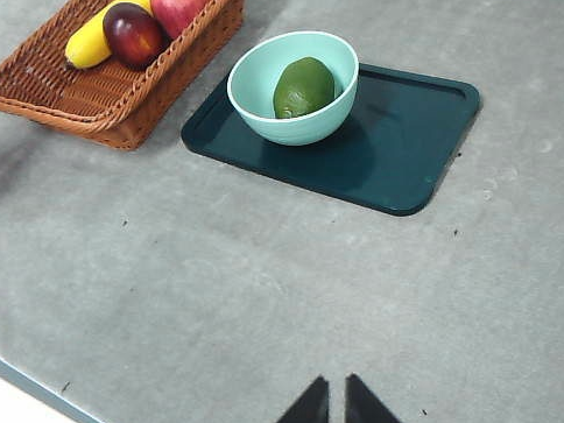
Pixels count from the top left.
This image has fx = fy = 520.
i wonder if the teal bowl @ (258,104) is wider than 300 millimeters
No

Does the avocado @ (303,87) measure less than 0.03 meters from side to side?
No

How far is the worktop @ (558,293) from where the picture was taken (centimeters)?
38.4 centimeters

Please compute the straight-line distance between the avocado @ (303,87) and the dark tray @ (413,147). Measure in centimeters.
11.1 centimeters

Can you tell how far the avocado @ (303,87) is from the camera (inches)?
17.9 inches

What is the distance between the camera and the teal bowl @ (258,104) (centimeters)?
48.8 centimeters

